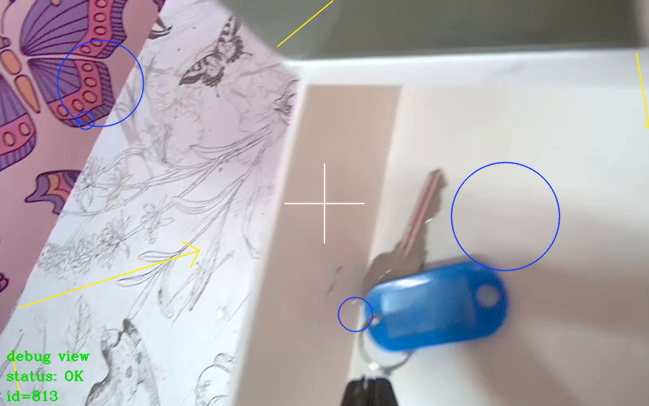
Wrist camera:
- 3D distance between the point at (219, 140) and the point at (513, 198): 27.5cm.
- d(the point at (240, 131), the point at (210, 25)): 13.8cm.
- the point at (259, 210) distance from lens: 29.6cm.
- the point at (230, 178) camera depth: 32.4cm.
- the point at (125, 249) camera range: 37.2cm.
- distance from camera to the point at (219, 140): 34.3cm.
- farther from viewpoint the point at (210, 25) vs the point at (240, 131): The point at (210, 25).
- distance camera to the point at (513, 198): 11.2cm.
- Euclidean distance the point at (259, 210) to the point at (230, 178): 4.4cm.
